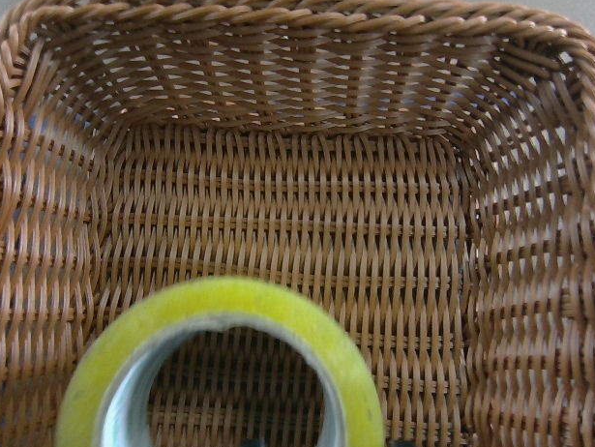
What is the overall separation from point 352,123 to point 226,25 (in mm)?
75

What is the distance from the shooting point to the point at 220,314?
16.8 cm

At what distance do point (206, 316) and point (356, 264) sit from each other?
8.0cm

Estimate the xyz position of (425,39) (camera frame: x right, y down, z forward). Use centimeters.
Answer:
(5.1, -7.3, 17.9)

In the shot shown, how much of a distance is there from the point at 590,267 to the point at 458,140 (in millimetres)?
88

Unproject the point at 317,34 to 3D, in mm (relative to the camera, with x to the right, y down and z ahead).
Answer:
(8, -76, 180)

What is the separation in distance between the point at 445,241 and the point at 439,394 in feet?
0.228

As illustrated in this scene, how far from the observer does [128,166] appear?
22.3cm

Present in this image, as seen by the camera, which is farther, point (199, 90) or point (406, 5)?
point (199, 90)

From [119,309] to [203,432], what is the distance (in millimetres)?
68

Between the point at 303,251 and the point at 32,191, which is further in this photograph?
the point at 303,251

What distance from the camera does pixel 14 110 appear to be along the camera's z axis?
179 mm

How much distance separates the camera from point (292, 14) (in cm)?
17.5

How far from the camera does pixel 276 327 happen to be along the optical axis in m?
0.165

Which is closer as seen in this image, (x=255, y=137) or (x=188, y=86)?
(x=188, y=86)

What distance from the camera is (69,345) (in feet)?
0.649

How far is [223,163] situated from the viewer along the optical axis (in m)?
0.225

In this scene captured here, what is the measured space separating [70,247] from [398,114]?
0.535ft

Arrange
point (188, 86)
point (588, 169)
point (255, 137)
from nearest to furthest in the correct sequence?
point (588, 169)
point (188, 86)
point (255, 137)

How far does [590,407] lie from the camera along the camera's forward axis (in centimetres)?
14.9

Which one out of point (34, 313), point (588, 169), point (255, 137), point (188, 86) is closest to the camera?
point (588, 169)

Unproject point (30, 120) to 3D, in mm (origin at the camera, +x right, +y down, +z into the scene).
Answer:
(-110, -42, 184)

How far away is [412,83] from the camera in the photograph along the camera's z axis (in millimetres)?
199
